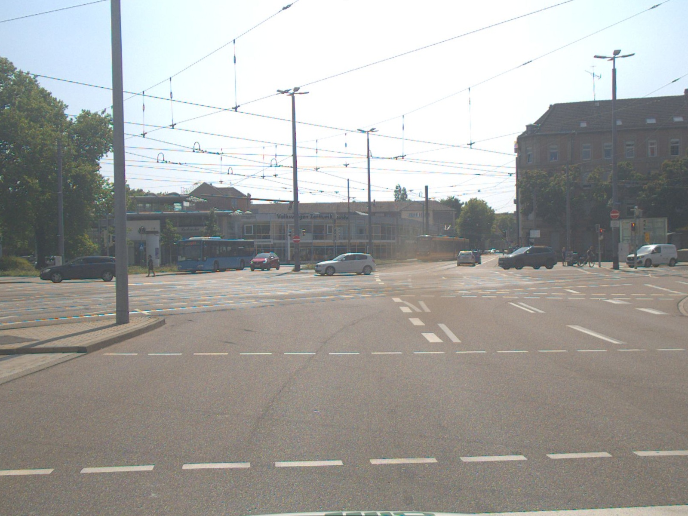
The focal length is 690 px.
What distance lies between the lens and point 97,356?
10.5 meters

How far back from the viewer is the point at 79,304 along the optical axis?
72.0 ft

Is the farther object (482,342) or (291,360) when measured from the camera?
(482,342)

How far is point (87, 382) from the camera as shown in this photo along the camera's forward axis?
27.1 feet

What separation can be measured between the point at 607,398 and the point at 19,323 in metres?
13.0

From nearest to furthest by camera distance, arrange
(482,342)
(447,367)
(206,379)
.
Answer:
(206,379) → (447,367) → (482,342)

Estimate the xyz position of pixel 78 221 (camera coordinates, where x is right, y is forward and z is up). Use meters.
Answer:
(-27.42, 71.56, 3.58)

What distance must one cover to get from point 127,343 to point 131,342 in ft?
0.21

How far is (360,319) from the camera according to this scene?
53.7 feet

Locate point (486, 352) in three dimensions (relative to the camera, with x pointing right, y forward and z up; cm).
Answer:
(229, 1118, -145)

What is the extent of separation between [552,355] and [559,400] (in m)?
3.59

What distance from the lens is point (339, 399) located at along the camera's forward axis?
7.45 metres

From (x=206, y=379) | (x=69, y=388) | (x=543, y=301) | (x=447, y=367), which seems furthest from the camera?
(x=543, y=301)

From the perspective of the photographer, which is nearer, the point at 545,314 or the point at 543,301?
the point at 545,314

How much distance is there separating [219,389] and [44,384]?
2111 mm

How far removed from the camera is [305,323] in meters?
15.6

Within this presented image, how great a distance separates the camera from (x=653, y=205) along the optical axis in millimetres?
77139

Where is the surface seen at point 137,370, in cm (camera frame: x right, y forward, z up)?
(-277, 931, -143)

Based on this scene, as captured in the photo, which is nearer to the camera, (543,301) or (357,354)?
(357,354)

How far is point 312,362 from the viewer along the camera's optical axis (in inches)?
400

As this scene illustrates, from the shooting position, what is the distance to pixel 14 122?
63.3m

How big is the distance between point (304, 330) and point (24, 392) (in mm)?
7058

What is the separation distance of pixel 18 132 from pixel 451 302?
53.2m
